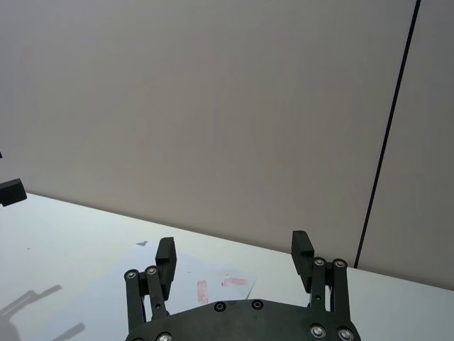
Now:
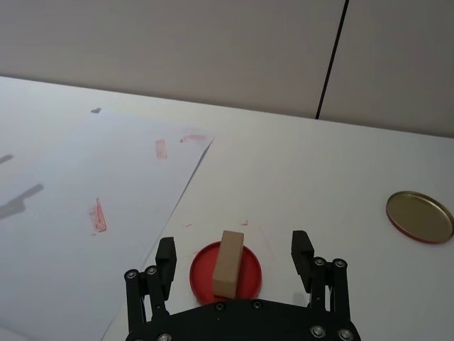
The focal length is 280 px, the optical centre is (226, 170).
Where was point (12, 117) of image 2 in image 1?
[67, 243]
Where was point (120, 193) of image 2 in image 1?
out of view
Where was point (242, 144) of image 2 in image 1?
[283, 293]
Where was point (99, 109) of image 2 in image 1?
[145, 242]
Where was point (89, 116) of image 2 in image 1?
[133, 248]
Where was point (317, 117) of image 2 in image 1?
[355, 265]
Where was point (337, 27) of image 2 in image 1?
[371, 190]
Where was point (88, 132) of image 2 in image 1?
[133, 265]
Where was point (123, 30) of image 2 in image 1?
[178, 176]
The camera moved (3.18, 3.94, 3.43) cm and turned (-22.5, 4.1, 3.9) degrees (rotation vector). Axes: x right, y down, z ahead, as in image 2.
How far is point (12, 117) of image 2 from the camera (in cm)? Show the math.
In image 1: (67, 243)
Lens distortion: small
Corrected for the turn = (67, 243) rotated by (22.5, -4.1, -3.9) degrees = (47, 143)
Parallax in x = 47 - 12 = 35 px
Pixels from centre = 47 - 226 = -179 px
Depth = (focal length * move right - pixels from centre * move ahead) / parallax = (280 * 3.18 - (-179) * 3.43) / 35 = (890.4 - (-613.97)) / 35 = 1504.37 / 35 = 43.0 cm
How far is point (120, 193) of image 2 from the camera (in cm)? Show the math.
In image 1: out of view, so can't triangulate
Depth ≈ 32.6 cm
